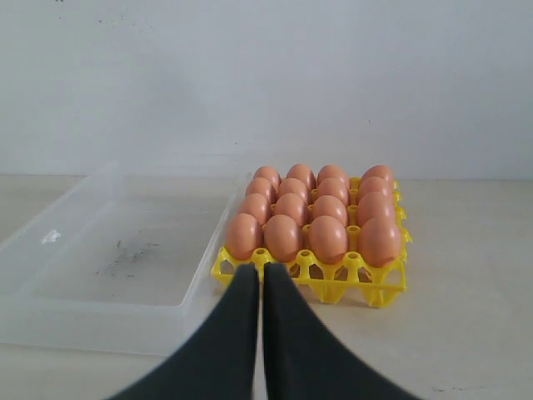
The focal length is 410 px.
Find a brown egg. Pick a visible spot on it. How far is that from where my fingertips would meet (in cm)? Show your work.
Where the fingertips would meet: at (263, 291), depth ≈ 12.0 cm
Brown egg: at (284, 239), depth ≈ 42.4 cm
Forward = object depth − fingertip depth = 42.4 − 12.0 = 30.4 cm
Right of the fingertips ≈ 2.0 cm
Down from the fingertips ≈ 2.7 cm
Straight-line distance = √(forward² + right² + down²) = √(30.4² + 2.0² + 2.7²) = 30.6 cm
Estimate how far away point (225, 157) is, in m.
0.730
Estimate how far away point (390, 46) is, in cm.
59.0
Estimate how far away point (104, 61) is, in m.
0.703
